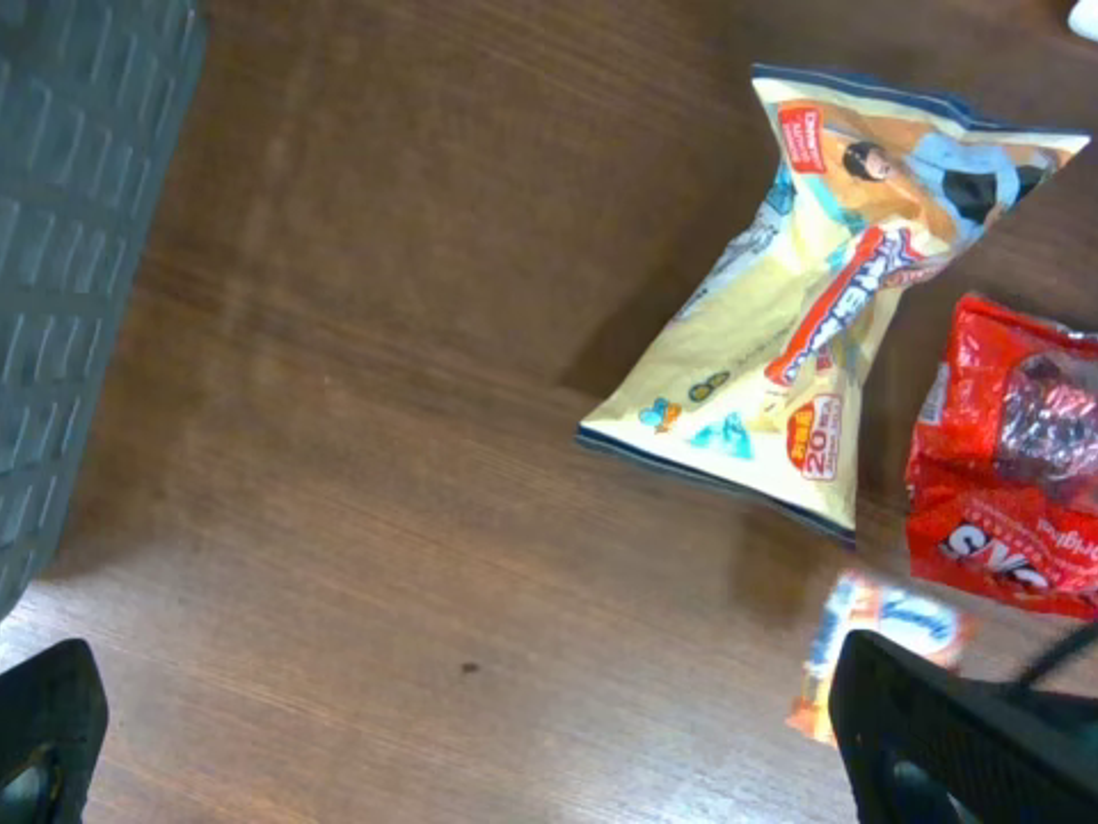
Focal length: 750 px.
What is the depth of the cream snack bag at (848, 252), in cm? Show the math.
Physical size ≈ 17.6 cm
Edges: (735, 486), (926, 95)
Size in the image = sqrt((926 - 735)^2 + (486 - 95)^2) = 435 px
Distance = focal length * physical size / size in the image = 750 * 17.6 / 435 = 30.3 cm
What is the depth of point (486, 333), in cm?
37.0
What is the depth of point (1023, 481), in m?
0.34
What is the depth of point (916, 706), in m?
0.08
